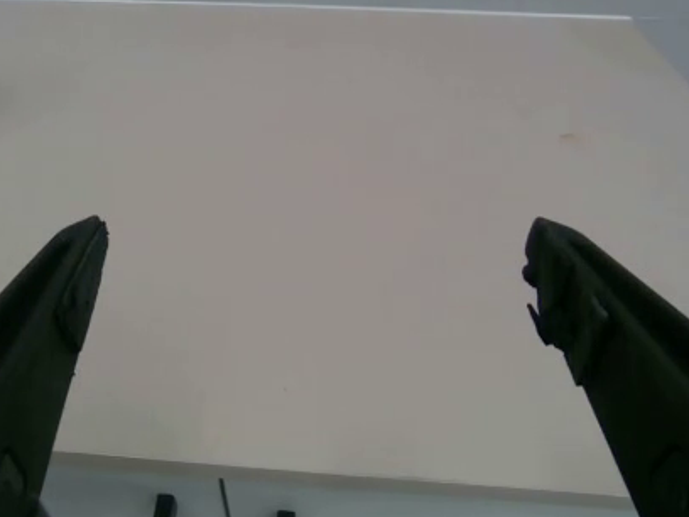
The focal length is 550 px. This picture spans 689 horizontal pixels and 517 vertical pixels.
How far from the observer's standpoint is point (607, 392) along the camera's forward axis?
9.7 cm

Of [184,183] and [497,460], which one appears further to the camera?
[184,183]

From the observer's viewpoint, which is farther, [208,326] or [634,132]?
[634,132]

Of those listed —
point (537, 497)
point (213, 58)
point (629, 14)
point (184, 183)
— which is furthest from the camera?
point (629, 14)

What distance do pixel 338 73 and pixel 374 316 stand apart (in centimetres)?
30.4

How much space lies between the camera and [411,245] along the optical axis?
410 mm

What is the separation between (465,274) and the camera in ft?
1.303

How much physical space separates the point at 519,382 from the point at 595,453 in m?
0.052

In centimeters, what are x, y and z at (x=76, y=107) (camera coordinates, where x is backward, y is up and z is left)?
(-49.0, 14.2, 25.2)

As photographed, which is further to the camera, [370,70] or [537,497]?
[370,70]

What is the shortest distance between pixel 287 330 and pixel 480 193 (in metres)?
0.204

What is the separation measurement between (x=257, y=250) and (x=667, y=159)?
372 mm

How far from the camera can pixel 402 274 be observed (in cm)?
39.2

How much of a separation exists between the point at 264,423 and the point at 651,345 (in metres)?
0.253

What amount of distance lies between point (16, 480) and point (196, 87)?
1.658 ft

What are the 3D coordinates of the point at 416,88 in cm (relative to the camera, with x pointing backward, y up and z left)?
(-55.6, 16.9, -6.9)

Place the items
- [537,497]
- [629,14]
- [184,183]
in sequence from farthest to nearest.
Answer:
[629,14]
[184,183]
[537,497]

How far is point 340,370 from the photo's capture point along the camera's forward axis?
13.21 inches

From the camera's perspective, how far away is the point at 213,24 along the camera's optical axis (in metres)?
0.614

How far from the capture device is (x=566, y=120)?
0.541 meters

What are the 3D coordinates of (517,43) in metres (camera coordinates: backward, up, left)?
(-0.639, 0.243, -0.191)

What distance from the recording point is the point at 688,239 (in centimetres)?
44.2

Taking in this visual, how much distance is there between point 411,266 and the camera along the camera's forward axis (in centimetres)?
39.7
